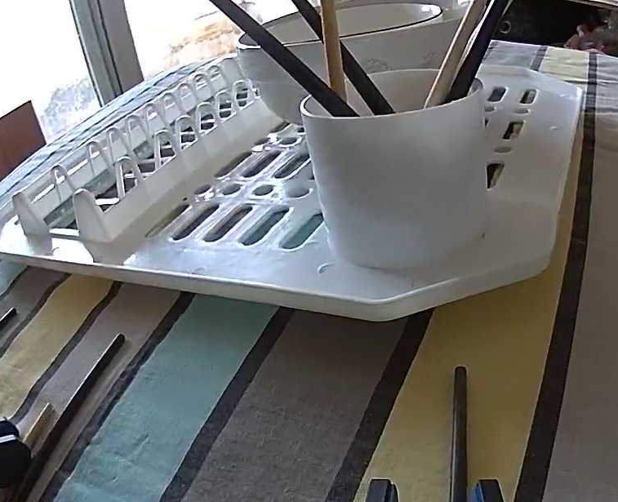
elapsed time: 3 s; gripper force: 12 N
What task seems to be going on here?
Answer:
Thin sticks that look like chopsticks are being put into a white cup on a drying rack.
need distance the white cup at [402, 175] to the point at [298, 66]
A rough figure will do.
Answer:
0.07 m
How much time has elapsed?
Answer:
3 s
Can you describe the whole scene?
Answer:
A white plastic drying rack stands on a table covered with a striped cloth, near a bright window. A white cup holding dark and light sticks sits on the rack, with white bowls behind it. Parts of grippers and a few more thin sticks show near the bottom of the photo.
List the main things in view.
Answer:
Drying rack, white cup, dark and light sticks, white bowls, striped tablecloth, window, gripper parts
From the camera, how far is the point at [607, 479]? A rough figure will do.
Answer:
0.11 m
